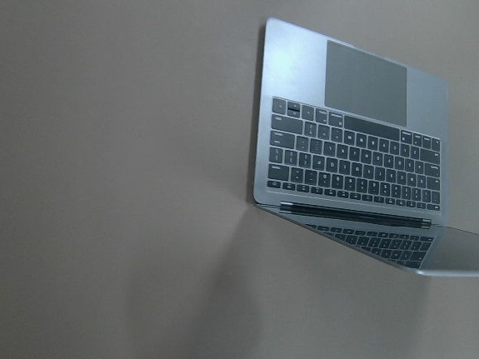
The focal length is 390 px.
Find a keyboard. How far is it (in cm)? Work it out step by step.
Location: (326, 153)
Edges: (350, 200), (361, 118)
Size in the image = √((361 − 350)² + (200 − 118)²) = 83 px
Real size ≈ 10.4 cm
Distance = focal length × real size / size in the image = 390 × 10.4 / 83 = 48.9 cm
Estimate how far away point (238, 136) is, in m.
0.414
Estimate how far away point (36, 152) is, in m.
0.328
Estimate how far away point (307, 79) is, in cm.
45.0
